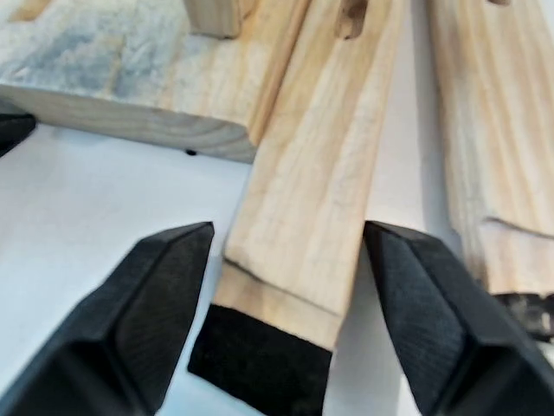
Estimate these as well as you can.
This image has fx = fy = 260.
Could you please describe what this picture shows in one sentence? Two dark gripper fingers are positioned on either side of a light wooden strip with a black end, with other wooden pieces nearby on a pale surface.
Of point <92, 152> and point <304, 272>, which sits deeper in the scene? Point <92, 152> is more distant.
i need the depth for point <15, 250> The camera is 10.4 centimetres from point <15, 250>.
Estimate the distance between the camera and the point @ <299, 243>. Roughly 8.3 centimetres from the viewpoint.
depth of point <256, 192> The depth is 9.1 centimetres.
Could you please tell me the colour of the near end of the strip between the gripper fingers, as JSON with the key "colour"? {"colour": "black"}
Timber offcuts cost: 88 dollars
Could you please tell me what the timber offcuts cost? 88 dollars
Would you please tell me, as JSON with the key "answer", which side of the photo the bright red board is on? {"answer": "There is no bright red board; the board at the upper left is light wood with greyish-blue marks."}
